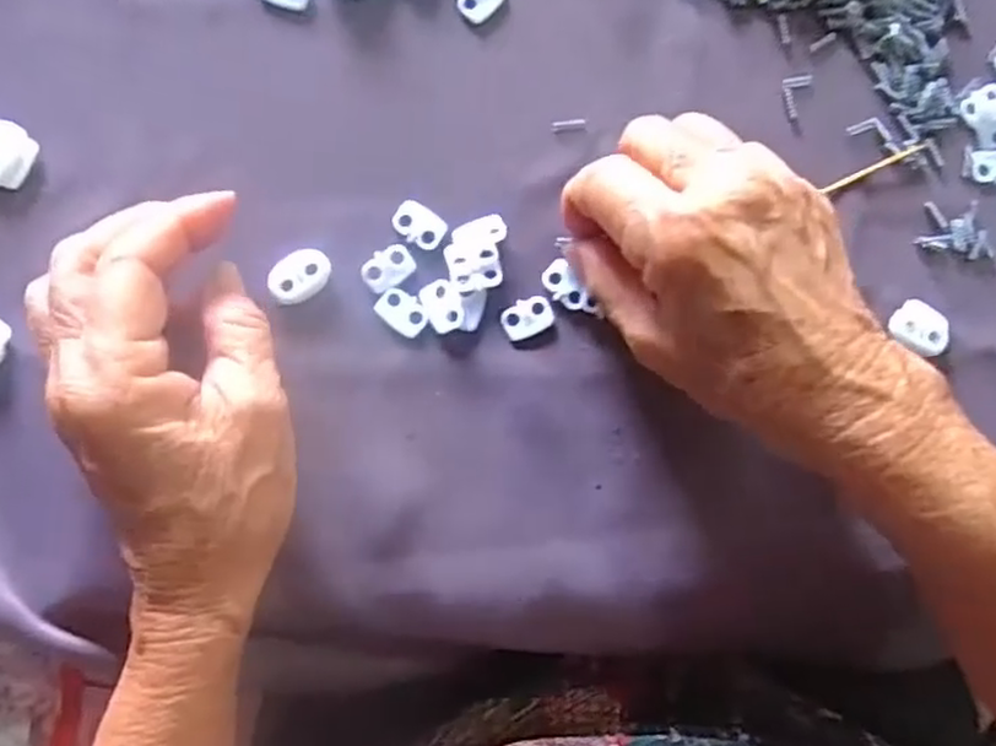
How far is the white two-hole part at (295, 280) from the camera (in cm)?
29.6
